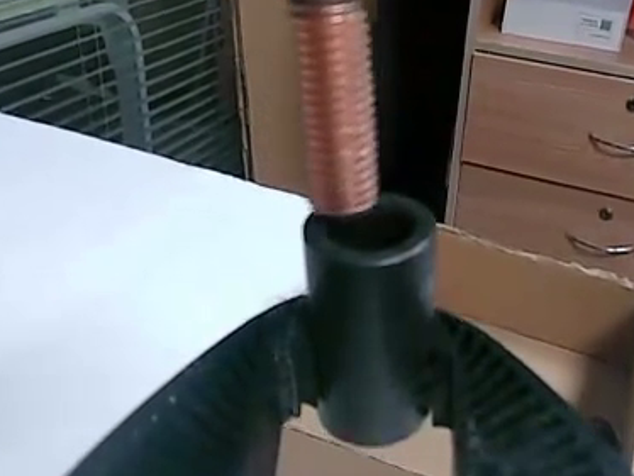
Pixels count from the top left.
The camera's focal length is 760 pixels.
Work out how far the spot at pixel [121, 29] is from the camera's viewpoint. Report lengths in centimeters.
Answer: 119.1 cm.
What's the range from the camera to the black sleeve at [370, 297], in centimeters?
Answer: 11.7 cm.
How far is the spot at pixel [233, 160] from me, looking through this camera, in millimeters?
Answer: 1439 mm.
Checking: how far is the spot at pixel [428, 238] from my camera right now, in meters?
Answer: 0.118 m.
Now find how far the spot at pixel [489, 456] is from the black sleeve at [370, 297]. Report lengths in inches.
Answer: 1.2 in.
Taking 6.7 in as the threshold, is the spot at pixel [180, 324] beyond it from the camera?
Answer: Yes.
